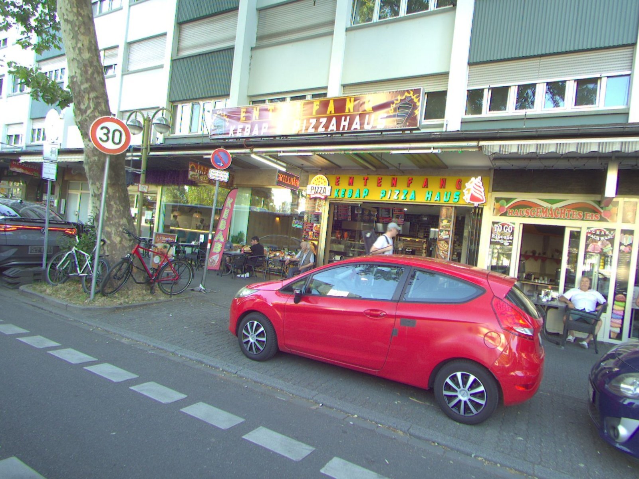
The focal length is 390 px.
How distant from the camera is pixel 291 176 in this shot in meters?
10.9

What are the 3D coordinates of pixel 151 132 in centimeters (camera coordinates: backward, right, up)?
(-1042, -434, 266)

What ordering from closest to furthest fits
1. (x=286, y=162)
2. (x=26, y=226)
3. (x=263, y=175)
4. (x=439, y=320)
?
(x=439, y=320) → (x=26, y=226) → (x=286, y=162) → (x=263, y=175)

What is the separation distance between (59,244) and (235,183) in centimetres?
617

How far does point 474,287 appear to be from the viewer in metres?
3.79

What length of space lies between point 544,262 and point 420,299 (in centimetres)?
1004

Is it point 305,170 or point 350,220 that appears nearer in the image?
point 305,170

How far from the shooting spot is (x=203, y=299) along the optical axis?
7832 millimetres

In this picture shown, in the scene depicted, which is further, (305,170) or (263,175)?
(263,175)

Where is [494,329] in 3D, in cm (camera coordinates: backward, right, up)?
(-358, 162, -80)

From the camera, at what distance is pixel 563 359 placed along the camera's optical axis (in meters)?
6.11

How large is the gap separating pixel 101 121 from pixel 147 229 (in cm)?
1154

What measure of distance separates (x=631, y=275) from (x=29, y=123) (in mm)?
25397

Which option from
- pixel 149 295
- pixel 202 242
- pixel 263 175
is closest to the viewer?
pixel 149 295

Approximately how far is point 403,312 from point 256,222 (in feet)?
33.5

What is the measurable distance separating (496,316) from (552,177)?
6.11 m

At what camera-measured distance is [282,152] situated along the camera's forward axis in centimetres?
959

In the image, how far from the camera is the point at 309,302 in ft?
14.7

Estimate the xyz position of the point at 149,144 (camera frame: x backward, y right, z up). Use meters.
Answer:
(-10.42, -4.39, 2.36)

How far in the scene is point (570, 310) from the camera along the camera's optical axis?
7.30m

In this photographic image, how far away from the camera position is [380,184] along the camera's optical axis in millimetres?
10395

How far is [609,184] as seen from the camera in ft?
21.9

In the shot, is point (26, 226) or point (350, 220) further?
point (350, 220)
